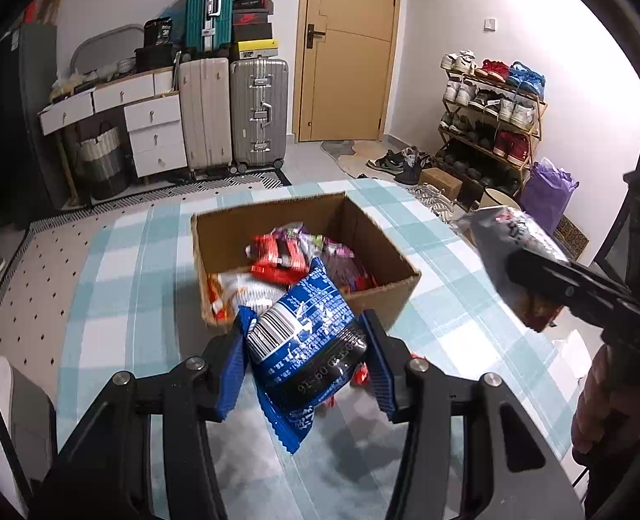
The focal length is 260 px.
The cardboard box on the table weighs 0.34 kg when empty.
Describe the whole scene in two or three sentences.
A black gripper with blue fingertips holds a shiny blue packet in front of a cardboard box of packaged items on a checked tablecloth. A second gripper, held by a hand on the right, has a silvery packet. Behind the table are suitcases, white drawers, a wooden door and a rack full of shoes.
Could you check which is nearer to the camera, the surface at (x=91, y=236) or the surface at (x=412, y=338)?
surface at (x=412, y=338)
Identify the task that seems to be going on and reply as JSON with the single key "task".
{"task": "moving packaged snacks into or out of a cardboard box with handheld grippers"}
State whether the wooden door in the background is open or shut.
Shut
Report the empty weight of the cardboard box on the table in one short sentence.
The cardboard box weighs 0.34 kg when empty.
Depth to the teal checked cloth located at (x=115, y=278), please. Measure in millimetres. Digits only.
364
the open cardboard box located at (x=399, y=286) vs the blue snack packet located at (x=309, y=350), which is further away
open cardboard box
What's the distance to the surface at (x=341, y=211) from the camera position in millimetres? Digits only.
408
